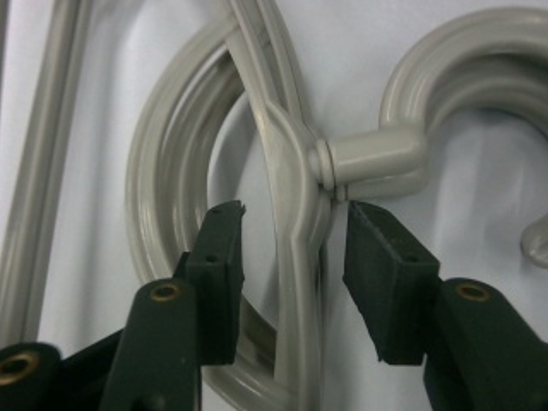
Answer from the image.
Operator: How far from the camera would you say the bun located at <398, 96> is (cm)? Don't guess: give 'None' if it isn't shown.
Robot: None
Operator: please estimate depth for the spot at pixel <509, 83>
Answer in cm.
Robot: ~11.5 cm
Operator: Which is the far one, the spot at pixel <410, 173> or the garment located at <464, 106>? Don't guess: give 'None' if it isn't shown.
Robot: None
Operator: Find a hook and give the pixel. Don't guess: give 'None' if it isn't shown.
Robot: <519, 103>
